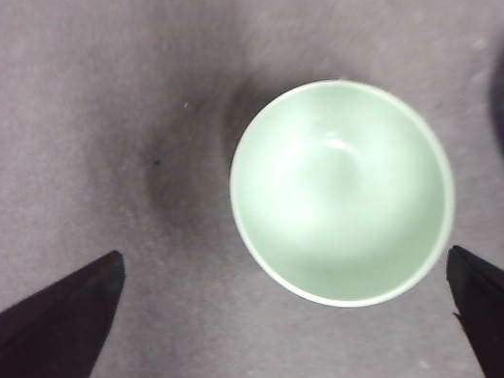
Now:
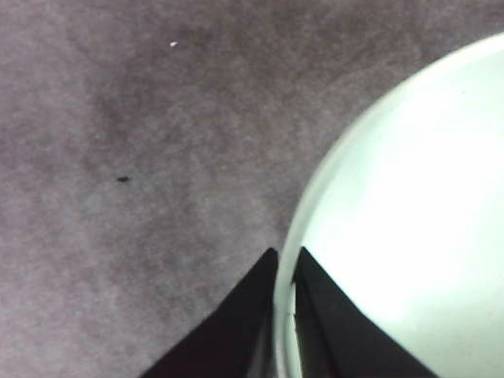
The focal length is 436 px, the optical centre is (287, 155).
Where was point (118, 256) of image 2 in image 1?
[150, 200]
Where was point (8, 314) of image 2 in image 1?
[88, 230]
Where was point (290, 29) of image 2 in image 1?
[238, 100]
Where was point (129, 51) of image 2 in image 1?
[167, 107]
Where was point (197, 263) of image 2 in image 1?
[188, 205]
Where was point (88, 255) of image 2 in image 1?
[135, 199]
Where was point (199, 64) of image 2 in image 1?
[197, 113]
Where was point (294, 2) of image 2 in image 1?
[239, 90]
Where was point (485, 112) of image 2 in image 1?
[314, 124]
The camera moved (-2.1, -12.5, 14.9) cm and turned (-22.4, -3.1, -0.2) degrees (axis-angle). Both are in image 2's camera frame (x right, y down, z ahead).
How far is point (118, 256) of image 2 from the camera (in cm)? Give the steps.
Match in image 1: (150, 200)
Lens distortion: small
With the camera's turn undone = (150, 200) rotated by (22.4, 3.1, 0.2) degrees = (171, 26)
Disparity in y = 26 - 256 = -230 px
Pixels from centre = 26 - 155 = -129 px
Depth = (focal length * move down - pixels from centre * move ahead) / disparity = (436 * (-12.5) - (-129) * 14.9) / (-230) = (-5450 - (-1922.1)) / (-230) = -3527.9 / (-230) = 15.3 cm
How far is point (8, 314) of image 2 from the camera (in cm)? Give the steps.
Match in image 1: (88, 230)
Lens distortion: small
With the camera's turn undone = (88, 230) rotated by (22.4, 3.1, 0.2) degrees = (114, 57)
Disparity in y = 57 - 314 = -257 px
Pixels from centre = 57 - 155 = -98 px
Depth = (focal length * move down - pixels from centre * move ahead) / disparity = (436 * (-12.5) - (-98) * 14.9) / (-257) = (-5450 - (-1460.2)) / (-257) = -3989.8 / (-257) = 15.5 cm
